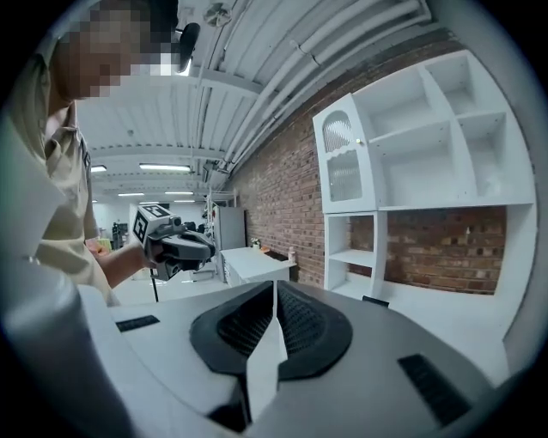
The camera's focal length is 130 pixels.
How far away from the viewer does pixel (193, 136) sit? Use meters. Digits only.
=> 2.08
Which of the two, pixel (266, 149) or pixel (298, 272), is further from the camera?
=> pixel (266, 149)
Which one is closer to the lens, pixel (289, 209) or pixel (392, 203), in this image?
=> pixel (392, 203)
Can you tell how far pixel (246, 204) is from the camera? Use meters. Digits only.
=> 2.70
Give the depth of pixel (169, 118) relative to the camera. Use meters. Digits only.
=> 1.43
